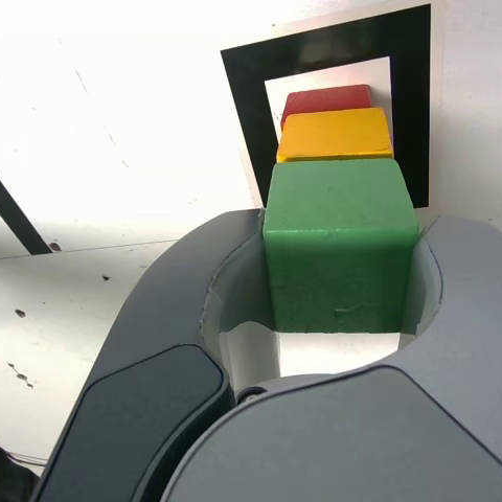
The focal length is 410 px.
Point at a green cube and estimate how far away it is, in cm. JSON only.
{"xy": [341, 229], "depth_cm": 9.8}
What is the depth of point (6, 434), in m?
0.545
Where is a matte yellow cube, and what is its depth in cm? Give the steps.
Position in the image: (344, 135)
Edges: (281, 137), (388, 132)
Span in the image = √((388 − 281)² + (137 − 132)²) = 107 px
Real span ≈ 3.9 cm
Depth = focal length × real span / span in the image = 410 × 3.9 / 107 = 14.9 cm
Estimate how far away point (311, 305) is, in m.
0.110
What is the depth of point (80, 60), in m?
0.211
